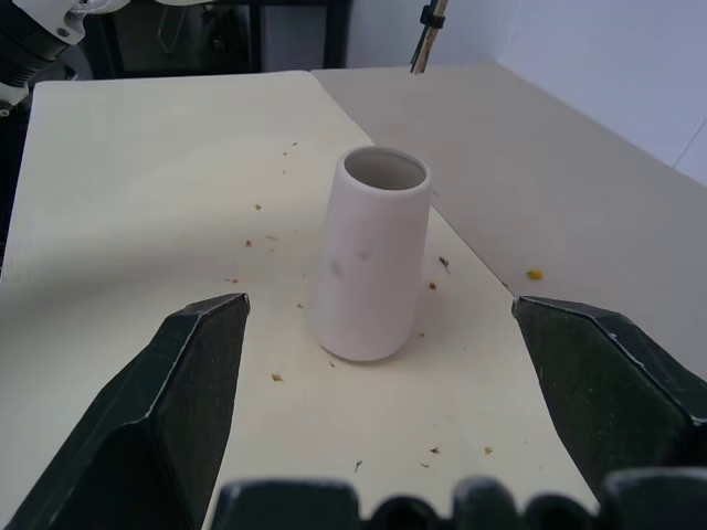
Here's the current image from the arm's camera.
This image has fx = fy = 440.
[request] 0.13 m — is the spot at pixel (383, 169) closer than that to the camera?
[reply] Nope.
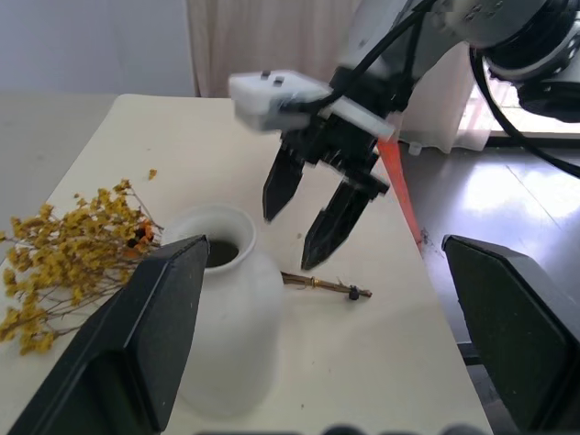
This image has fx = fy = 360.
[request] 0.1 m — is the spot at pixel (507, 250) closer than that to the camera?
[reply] Yep.
